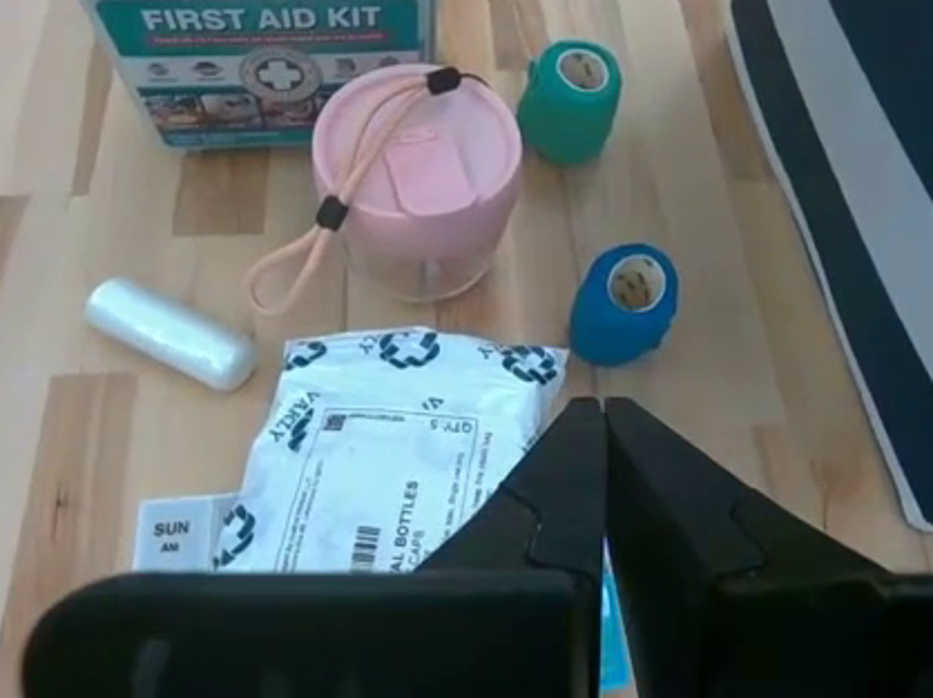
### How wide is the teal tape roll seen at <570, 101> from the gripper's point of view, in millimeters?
51 mm

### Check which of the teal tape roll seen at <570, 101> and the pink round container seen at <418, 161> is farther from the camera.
The teal tape roll

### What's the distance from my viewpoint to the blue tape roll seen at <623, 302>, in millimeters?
345 mm

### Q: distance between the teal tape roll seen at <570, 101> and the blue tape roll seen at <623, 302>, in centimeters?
11.5 cm

